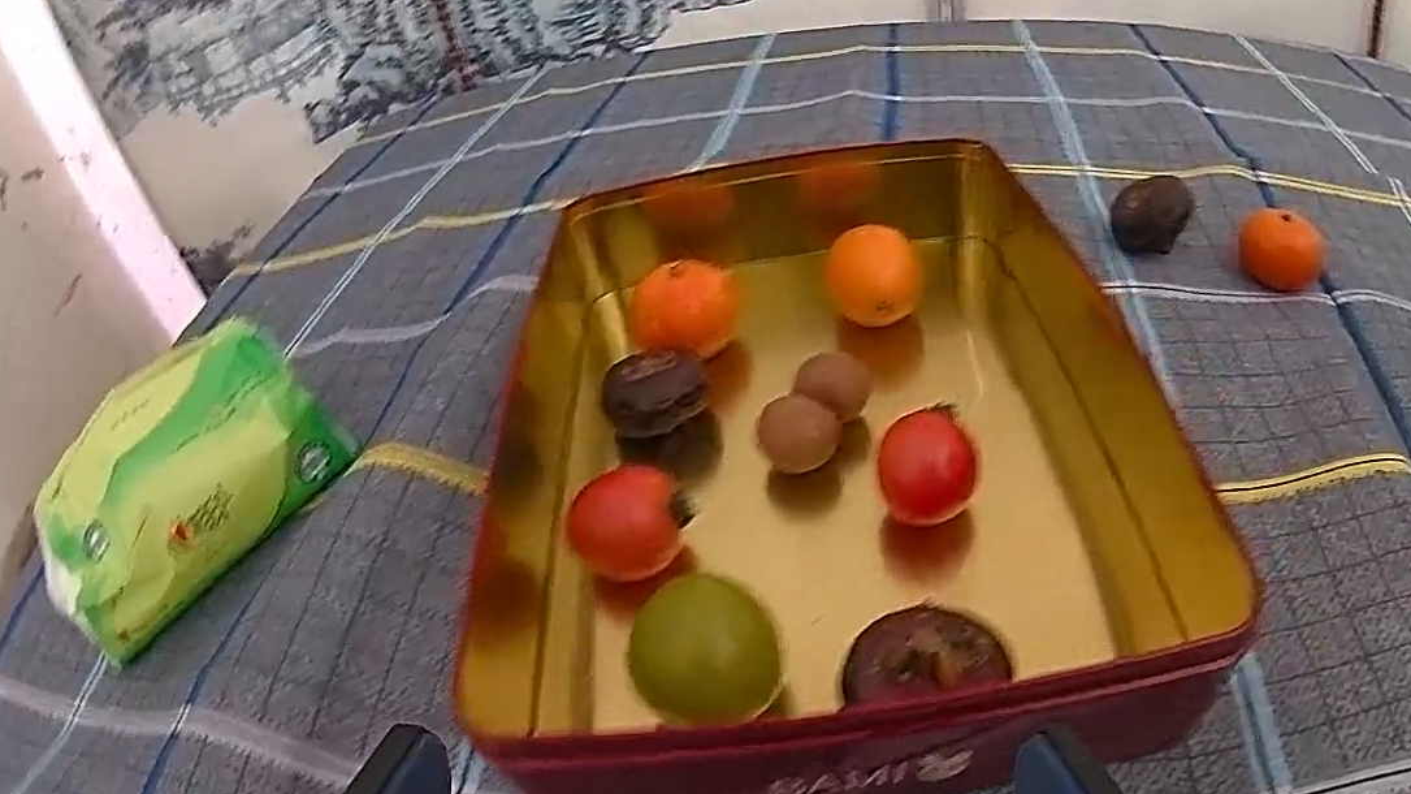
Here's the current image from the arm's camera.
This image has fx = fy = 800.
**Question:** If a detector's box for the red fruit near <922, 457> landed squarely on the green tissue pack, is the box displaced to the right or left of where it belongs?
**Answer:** left

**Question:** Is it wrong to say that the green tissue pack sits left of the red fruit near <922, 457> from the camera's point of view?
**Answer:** no

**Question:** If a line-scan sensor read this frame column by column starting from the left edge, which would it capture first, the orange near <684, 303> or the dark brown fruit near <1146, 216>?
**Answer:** the orange

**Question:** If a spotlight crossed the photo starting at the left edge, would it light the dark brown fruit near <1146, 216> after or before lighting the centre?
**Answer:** after

